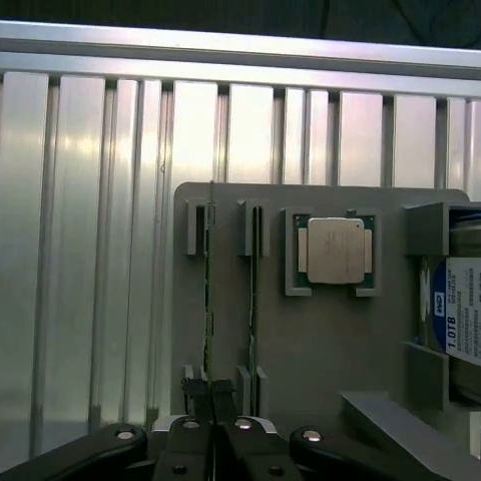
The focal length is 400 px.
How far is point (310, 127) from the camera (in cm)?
28.1
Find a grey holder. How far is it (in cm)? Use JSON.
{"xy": [319, 350], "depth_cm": 26.8}
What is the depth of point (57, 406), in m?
0.268
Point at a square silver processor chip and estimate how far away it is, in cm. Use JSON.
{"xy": [336, 251], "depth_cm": 25.7}
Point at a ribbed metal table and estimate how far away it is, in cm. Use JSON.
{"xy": [20, 251], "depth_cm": 27.0}
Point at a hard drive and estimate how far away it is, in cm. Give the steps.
Pixel: (476, 321)
Edges: (465, 215), (465, 397)
Size in the image = 397 - 215 = 182 px
Real size ≈ 10.5 cm
Depth = focal length * real size / size in the image = 400 * 10.5 / 182 = 23.1 cm
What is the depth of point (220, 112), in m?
0.281
